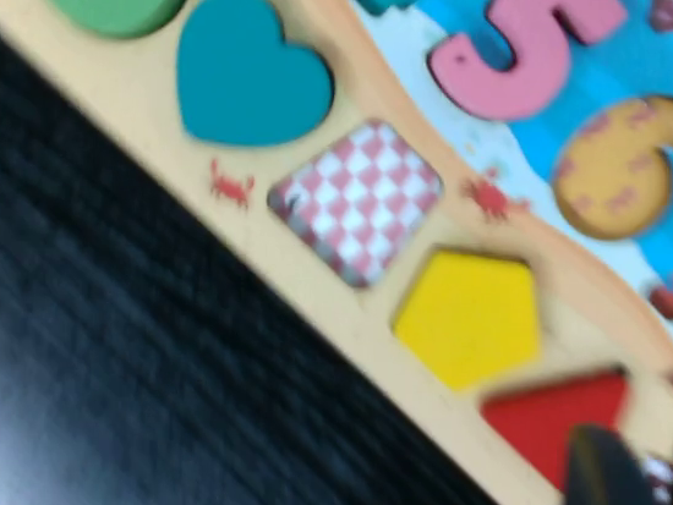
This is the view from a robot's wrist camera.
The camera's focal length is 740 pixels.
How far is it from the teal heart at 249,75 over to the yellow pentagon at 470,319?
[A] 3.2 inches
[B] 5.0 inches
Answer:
A
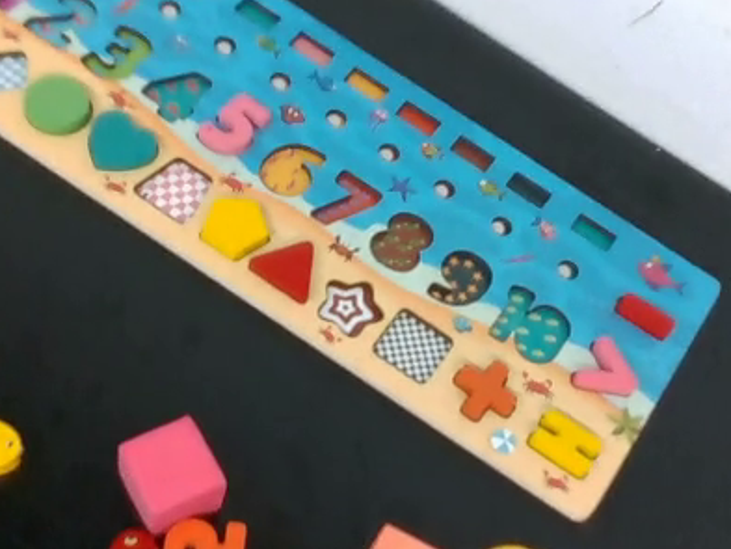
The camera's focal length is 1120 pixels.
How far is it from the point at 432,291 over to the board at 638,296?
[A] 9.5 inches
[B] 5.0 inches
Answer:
B
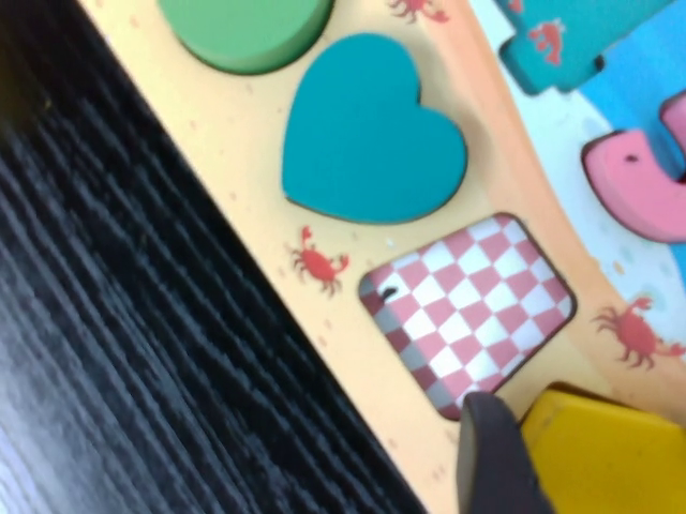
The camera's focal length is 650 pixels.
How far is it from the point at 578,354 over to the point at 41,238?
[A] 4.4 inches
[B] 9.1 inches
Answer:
A
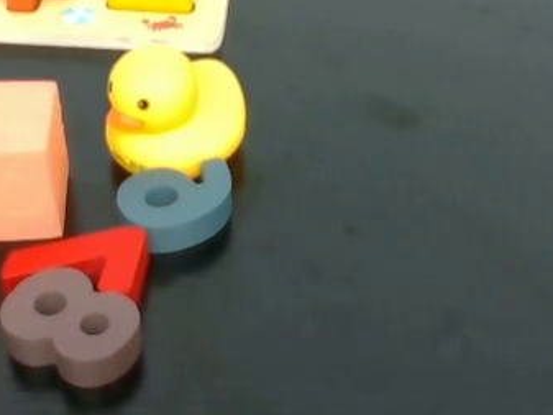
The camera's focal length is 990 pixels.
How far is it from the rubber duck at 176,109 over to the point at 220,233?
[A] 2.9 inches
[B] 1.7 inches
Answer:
B
